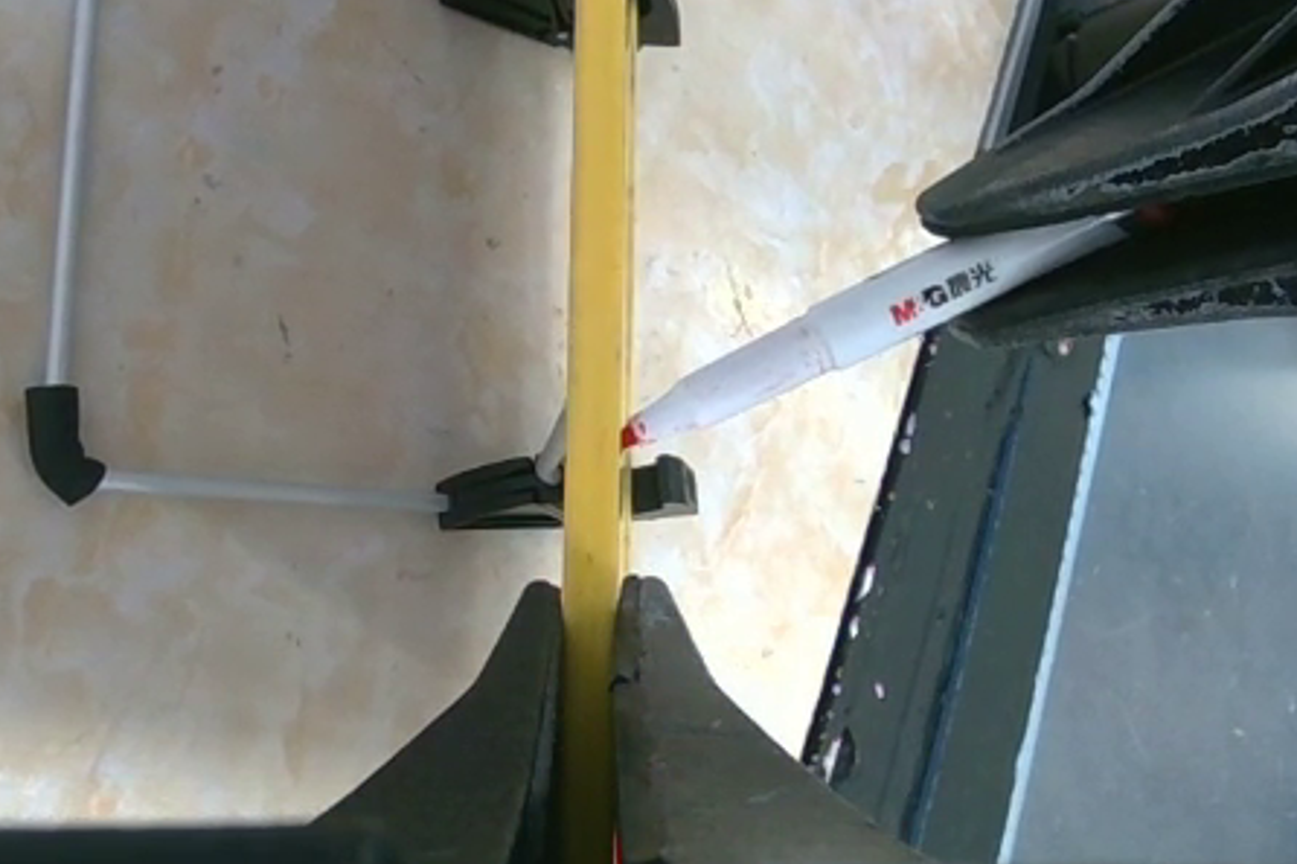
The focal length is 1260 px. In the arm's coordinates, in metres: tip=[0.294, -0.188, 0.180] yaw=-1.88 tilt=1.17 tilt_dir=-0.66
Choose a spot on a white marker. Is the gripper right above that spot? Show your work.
White marker: pixel (964, 272)
Spot straight below the gripper: (117, 634)
Error right in the picture ~ 0.045 m
Error up in the picture ~ 0.046 m
Picture right, in the arm's axes = (cos(yaw), sin(yaw)) = (cos(-1.88), sin(-1.88)) = (-0.304, -0.953)
Picture up, in the arm's axes = (-sin(yaw), cos(yaw)) = (0.953, -0.304)
Move = error right * picture right + error up * picture up = 0.045 * (-0.304, -0.953) + 0.046 * (0.953, -0.304) = (0.030, -0.057) m
Target = tip + move = (0.294, -0.188) + (0.030, -0.057) = (0.324, -0.245) m
Length of the move = sqrt(0.030**2 + (-0.057)**2) = 0.064 m
Lined up (within 0.02 m)? 0.064 >= 0.02, so no
